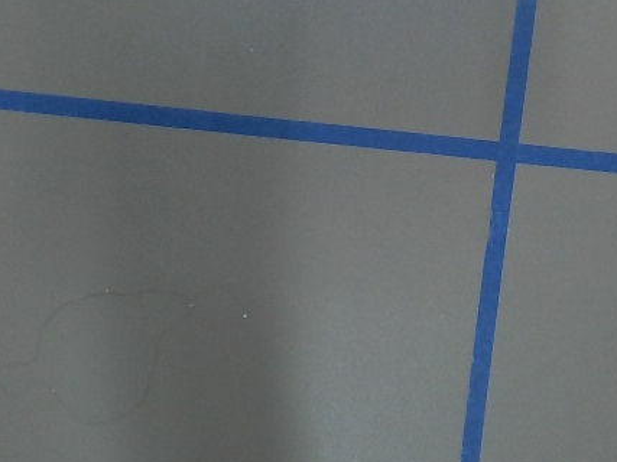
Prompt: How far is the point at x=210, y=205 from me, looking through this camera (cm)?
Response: 34.6cm

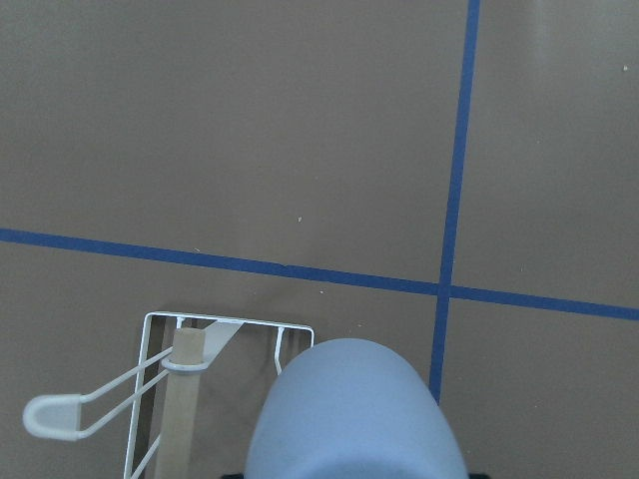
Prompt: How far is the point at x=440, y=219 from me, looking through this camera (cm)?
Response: 38.9cm

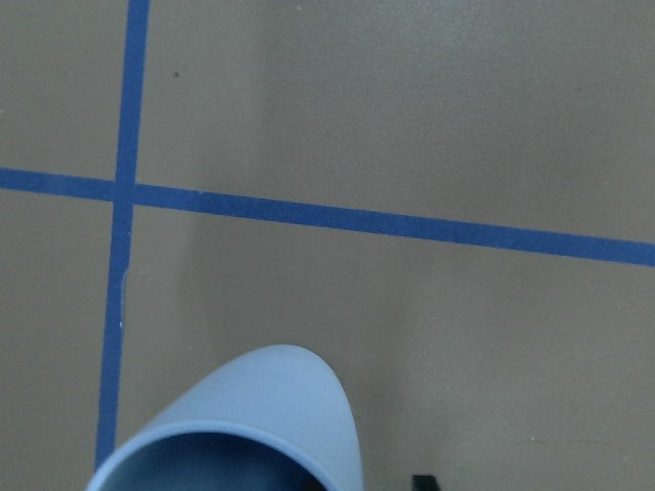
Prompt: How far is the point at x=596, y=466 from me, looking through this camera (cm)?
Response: 22.0cm

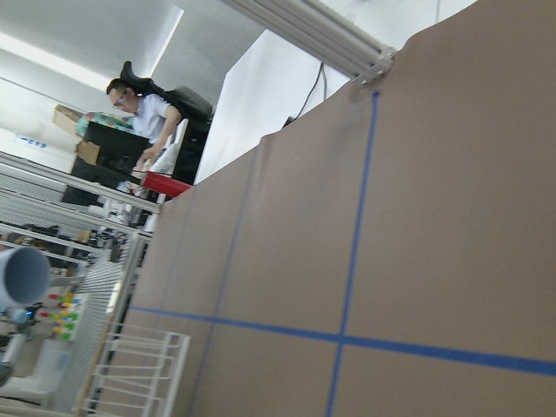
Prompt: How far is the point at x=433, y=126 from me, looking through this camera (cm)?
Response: 47.4cm

